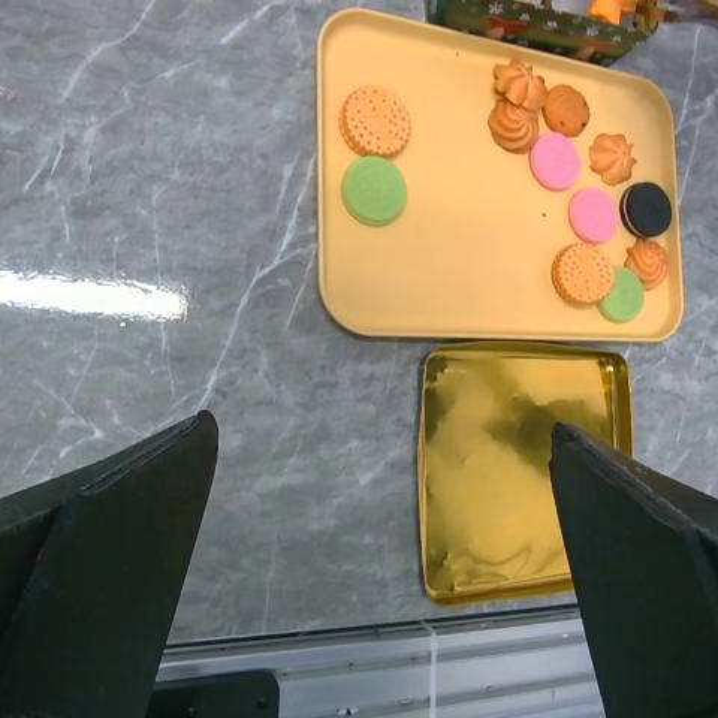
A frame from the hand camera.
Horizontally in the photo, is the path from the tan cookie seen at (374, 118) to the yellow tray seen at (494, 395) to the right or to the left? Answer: Right
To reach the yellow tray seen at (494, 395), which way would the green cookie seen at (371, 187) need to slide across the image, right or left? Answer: Right
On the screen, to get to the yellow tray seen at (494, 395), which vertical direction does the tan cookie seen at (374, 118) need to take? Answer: Down
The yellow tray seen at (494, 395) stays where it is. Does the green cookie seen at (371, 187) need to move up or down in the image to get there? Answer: Down
